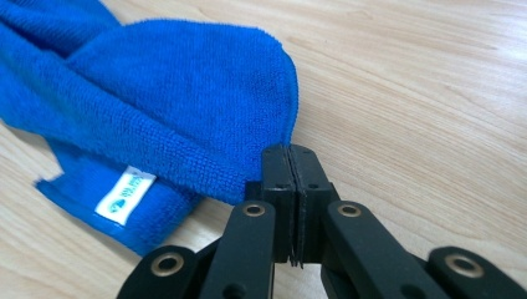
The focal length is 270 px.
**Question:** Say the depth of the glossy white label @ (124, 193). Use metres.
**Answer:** 0.114 metres.

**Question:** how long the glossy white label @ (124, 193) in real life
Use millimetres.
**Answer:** 24 millimetres.

